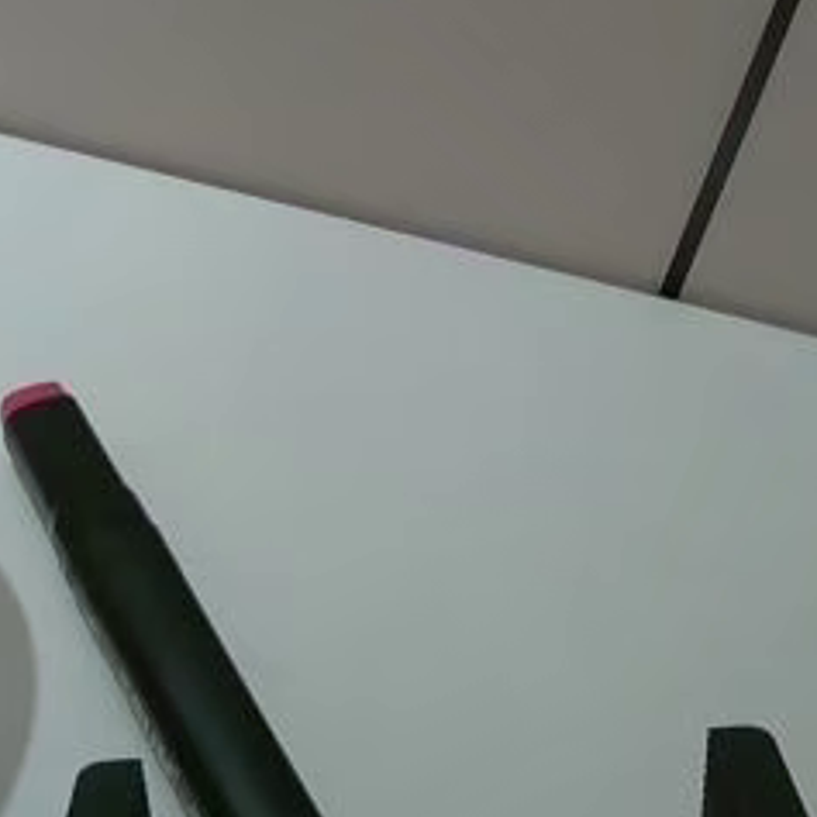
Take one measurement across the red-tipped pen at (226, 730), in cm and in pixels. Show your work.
Actual size: about 1.5 cm
Opposite edges: (170, 764), (259, 712)
Size in the image = sqrt((259 - 170)^2 + (764 - 712)^2) = 103 px
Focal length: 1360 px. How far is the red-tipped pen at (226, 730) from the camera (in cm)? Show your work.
Depth = focal length * actual size / size in the image = 1360 * 1.5 / 103 = 19.8 cm
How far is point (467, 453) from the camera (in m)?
0.267
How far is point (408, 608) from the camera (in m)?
0.240
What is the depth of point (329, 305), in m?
0.286
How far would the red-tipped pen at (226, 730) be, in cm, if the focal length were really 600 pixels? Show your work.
Depth = focal length * actual size / size in the image = 600 * 1.5 / 103 = 8.7 cm
